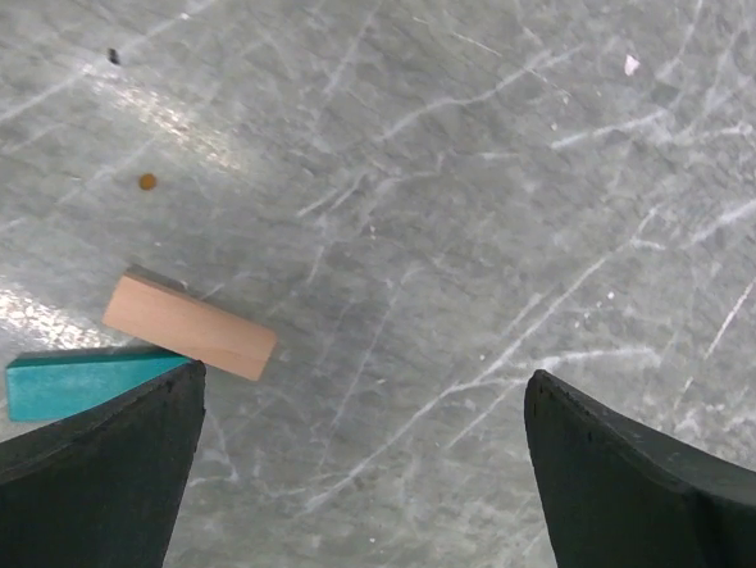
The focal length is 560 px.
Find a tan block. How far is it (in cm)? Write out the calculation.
Position in the image: (187, 326)
Edge pixels: (112, 296), (268, 358)
Size in pixels = √((268 − 112)² + (358 − 296)²) = 168 px
Physical size ≈ 7.5 cm
Depth = focal length × physical size ÷ size in pixels = 560 × 7.5 ÷ 168 = 25.0 cm
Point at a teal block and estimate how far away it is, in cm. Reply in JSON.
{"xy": [81, 384], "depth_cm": 24.6}
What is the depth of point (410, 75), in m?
0.278
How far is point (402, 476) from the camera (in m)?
0.325
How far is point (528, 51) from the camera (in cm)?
29.6
